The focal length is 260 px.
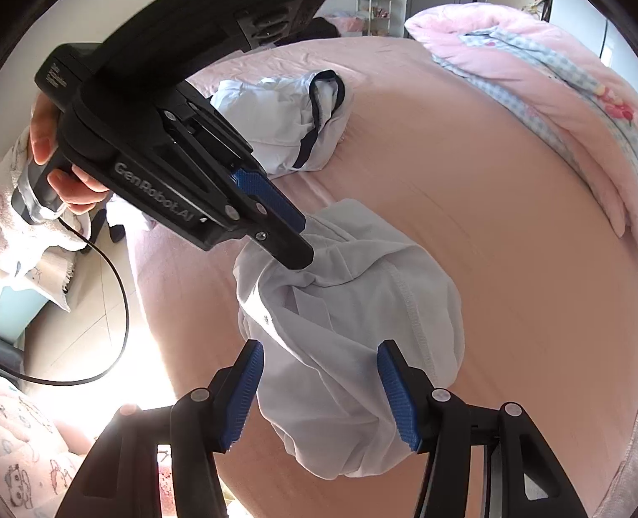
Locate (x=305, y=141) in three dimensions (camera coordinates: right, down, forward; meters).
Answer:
(-0.015, -0.132, 0.267)

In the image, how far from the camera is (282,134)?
0.254 metres

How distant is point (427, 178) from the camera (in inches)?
12.56

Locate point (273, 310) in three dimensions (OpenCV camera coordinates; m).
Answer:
(-0.023, 0.025, 0.124)

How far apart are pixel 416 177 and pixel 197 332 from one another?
32.3 centimetres

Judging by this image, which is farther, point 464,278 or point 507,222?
point 507,222

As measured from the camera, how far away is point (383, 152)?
13.74 inches

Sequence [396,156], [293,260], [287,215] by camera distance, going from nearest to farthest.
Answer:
[293,260] → [287,215] → [396,156]

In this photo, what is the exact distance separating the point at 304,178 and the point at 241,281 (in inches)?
8.33

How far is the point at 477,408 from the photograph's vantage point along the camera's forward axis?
64 millimetres

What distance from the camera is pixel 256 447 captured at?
0.163 m

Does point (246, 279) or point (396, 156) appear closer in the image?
point (246, 279)

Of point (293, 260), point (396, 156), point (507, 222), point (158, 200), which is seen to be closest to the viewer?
point (158, 200)

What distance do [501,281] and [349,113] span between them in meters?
0.304

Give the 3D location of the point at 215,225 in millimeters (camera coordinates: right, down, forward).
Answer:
(-41, -14, 96)

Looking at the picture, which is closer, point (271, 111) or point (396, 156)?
point (271, 111)

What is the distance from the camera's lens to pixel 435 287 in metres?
0.151

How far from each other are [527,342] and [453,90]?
66.3 centimetres

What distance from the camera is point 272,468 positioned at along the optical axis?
15.3 centimetres

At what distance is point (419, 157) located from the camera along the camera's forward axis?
345mm

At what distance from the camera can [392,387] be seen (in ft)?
0.292

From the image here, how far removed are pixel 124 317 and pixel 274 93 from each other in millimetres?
937

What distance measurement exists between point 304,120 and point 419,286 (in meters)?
0.238
